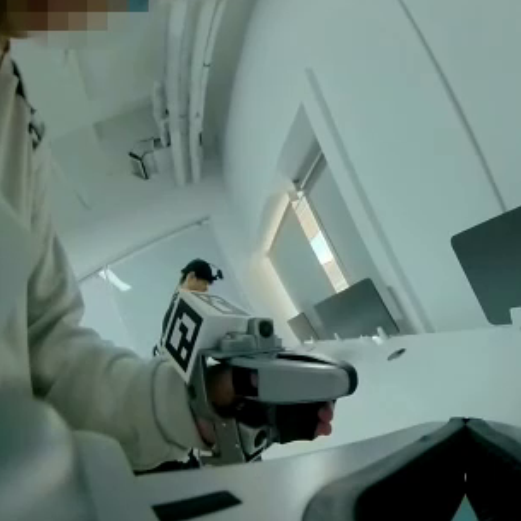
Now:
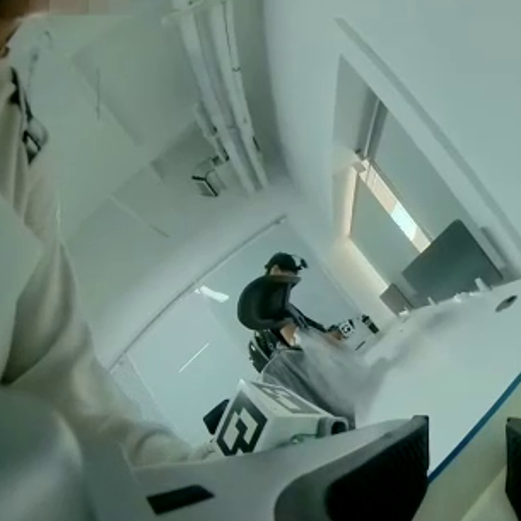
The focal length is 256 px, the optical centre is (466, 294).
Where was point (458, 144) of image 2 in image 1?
[380, 216]
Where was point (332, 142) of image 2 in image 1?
[274, 169]
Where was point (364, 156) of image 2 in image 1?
[300, 187]
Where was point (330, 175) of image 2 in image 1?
[264, 195]
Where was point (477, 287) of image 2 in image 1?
[378, 334]
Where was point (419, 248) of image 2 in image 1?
[333, 285]
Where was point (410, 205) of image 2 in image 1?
[331, 240]
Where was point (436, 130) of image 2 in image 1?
[365, 199]
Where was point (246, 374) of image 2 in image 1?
hidden
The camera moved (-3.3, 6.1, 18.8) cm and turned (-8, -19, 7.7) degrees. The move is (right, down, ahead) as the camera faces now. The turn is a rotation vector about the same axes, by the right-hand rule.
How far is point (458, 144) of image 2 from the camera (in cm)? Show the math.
In image 1: (380, 216)
Lens distortion: too large to triangulate
Depth ≈ 67.7 cm
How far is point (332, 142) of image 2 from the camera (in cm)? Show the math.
In image 1: (274, 169)
Lens distortion: too large to triangulate
Depth ≈ 114.6 cm
